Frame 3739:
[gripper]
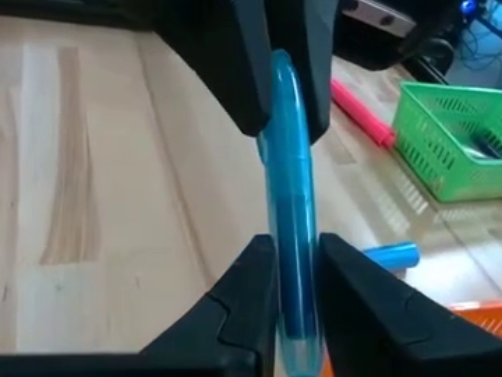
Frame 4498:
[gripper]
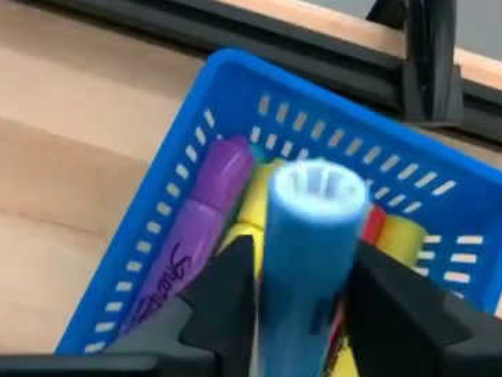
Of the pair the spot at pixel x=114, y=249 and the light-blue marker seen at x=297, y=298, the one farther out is the spot at pixel x=114, y=249.
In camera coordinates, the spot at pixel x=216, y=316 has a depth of 7 centimeters.
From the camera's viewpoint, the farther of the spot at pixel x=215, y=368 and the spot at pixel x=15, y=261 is the spot at pixel x=15, y=261.
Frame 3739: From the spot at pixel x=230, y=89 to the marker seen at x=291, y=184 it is 3 centimeters.
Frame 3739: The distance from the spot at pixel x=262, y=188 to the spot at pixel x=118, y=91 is 15 centimeters.
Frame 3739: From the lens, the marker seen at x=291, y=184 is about 11 centimeters away.
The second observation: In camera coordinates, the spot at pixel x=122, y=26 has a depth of 21 centimeters.
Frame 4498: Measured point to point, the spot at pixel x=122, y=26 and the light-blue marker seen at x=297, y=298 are 17 centimeters apart.
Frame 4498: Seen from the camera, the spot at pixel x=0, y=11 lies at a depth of 21 centimeters.
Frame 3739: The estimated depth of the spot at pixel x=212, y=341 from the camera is 6 centimeters.
